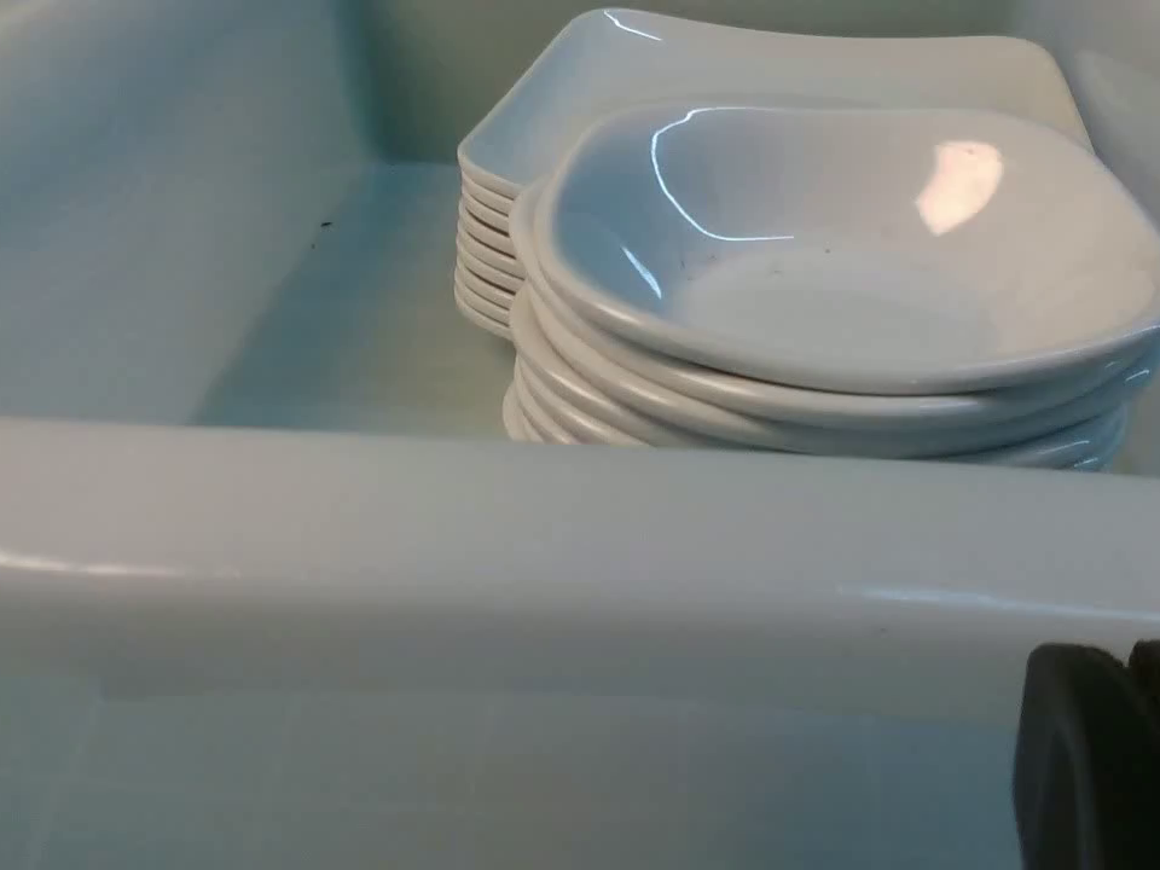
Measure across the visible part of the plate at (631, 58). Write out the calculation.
Actual size: about 24.0 cm
Edge pixels: (494, 109), (1052, 59)
Apparent size = sqrt((1052 - 494)^2 + (109 - 59)^2) = 560 px
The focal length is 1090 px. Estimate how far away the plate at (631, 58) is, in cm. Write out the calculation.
Distance from the camera = focal length * actual size / apparent size = 1090 * 24.0 / 560 = 46.7 cm
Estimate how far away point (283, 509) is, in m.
0.138
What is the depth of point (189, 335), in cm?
40.3
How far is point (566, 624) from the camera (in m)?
0.132
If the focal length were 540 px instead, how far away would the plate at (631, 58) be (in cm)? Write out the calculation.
Distance from the camera = focal length * actual size / apparent size = 540 * 24.0 / 560 = 23.1 cm
